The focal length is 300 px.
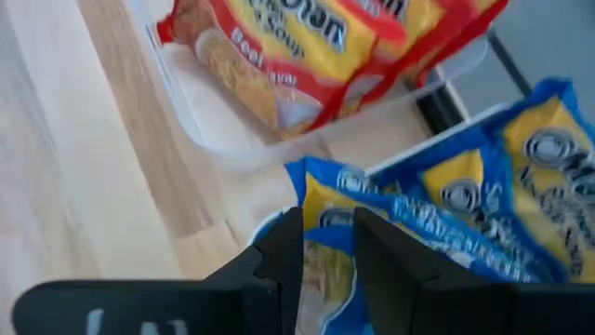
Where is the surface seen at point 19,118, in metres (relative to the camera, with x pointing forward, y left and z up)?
(0.198, 0.186, 0.034)

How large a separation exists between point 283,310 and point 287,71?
138 millimetres

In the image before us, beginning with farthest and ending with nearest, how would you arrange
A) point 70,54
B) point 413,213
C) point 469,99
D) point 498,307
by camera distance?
1. point 469,99
2. point 70,54
3. point 413,213
4. point 498,307

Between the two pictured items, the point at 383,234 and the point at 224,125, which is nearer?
the point at 383,234

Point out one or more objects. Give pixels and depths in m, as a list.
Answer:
- blue packet (325, 209): 0.133 m

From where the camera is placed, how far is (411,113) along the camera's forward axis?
26.6 centimetres

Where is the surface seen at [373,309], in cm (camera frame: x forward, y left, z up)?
(8.3, -2.1, -3.9)

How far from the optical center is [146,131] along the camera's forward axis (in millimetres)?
214

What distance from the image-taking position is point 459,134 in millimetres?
168

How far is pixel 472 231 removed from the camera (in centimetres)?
13.3

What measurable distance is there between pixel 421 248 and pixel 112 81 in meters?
0.236

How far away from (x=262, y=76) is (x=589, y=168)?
179mm

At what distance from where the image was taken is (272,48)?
16.8cm

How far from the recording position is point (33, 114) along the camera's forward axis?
20.0 centimetres

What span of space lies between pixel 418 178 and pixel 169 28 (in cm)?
18.7

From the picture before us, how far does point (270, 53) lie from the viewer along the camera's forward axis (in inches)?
6.71

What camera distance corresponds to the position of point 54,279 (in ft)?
0.611

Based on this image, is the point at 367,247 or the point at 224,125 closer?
the point at 367,247
